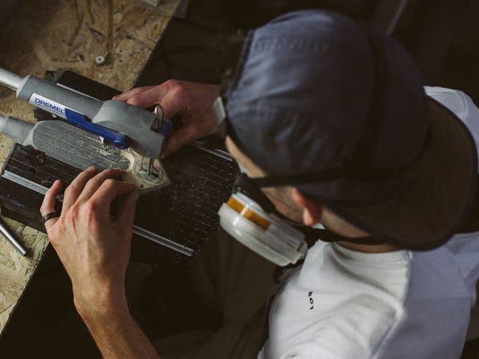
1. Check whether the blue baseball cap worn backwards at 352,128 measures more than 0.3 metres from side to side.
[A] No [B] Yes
A
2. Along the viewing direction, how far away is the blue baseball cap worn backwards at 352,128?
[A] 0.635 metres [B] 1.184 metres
A
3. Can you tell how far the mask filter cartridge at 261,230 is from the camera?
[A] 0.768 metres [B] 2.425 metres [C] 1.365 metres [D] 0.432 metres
A
